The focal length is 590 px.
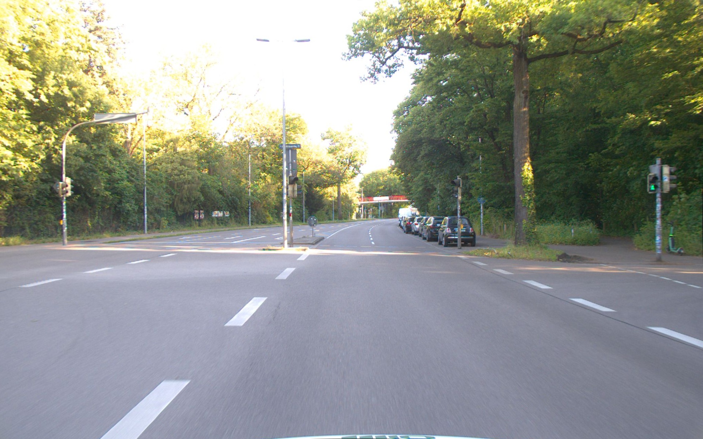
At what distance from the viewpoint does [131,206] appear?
41656mm

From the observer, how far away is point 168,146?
52.5 metres

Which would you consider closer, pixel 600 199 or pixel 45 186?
pixel 45 186

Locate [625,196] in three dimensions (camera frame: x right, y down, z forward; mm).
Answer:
(17853, -1245, 39377)

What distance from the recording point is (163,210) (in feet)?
170

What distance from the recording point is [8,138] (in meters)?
27.5

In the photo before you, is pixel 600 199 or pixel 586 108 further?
pixel 600 199

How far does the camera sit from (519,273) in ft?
51.5

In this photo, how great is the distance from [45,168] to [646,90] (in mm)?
29486

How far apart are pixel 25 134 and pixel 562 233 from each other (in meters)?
26.5

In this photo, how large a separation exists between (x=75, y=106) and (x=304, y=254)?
16.8 metres

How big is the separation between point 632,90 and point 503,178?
423 inches

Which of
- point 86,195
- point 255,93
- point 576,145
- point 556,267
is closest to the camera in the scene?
point 556,267

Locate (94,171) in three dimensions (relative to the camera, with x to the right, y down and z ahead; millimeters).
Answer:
(-15460, -2517, 34764)

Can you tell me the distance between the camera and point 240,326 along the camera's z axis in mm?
8248

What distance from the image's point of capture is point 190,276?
14.5 meters

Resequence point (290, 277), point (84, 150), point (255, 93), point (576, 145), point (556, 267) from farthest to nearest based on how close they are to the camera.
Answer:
point (255, 93) > point (576, 145) > point (84, 150) > point (556, 267) > point (290, 277)

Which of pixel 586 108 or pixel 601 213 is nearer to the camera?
pixel 586 108

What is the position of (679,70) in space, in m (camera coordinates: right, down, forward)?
(13.37, -5.76, 24.50)

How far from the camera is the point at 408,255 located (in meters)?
22.3

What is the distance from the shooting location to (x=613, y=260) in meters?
19.8

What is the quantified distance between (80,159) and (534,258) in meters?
24.6

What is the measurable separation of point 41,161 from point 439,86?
73.0ft
